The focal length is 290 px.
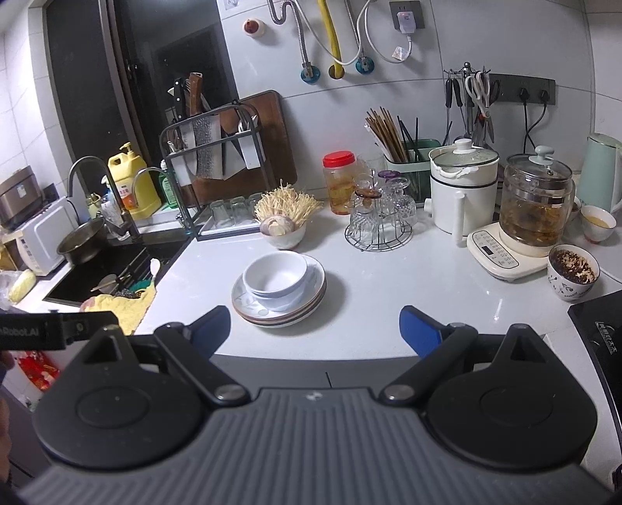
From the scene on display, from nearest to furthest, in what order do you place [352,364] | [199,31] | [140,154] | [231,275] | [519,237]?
[352,364]
[519,237]
[231,275]
[199,31]
[140,154]

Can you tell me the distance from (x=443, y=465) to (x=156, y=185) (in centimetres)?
131.5

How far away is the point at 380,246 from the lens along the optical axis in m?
0.66

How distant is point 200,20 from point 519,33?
104.6 centimetres

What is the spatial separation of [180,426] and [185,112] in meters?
0.80

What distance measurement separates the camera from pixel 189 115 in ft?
2.22

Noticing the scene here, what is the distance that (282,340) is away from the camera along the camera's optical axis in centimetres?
47.8

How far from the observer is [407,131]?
2.527 feet

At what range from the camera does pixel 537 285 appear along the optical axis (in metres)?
0.43

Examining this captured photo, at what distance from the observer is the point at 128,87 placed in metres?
0.90

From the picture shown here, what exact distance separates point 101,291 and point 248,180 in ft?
2.94

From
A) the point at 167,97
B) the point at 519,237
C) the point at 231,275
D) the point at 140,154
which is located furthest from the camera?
the point at 140,154

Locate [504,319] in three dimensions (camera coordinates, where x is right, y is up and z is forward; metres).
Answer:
(0.324, -0.138, 0.400)

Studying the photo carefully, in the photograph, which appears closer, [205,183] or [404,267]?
[404,267]

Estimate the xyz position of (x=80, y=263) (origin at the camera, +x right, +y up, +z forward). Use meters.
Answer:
(-1.023, -0.107, 0.942)

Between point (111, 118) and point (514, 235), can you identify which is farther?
point (111, 118)

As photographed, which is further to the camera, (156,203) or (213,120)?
(156,203)

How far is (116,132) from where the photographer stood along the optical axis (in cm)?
100.3

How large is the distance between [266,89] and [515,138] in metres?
0.79

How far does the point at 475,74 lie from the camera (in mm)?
558

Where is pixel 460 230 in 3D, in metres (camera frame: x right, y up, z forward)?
(0.313, 0.018, 0.563)

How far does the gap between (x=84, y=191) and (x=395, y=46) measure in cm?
157.8

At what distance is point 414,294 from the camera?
20.07 inches
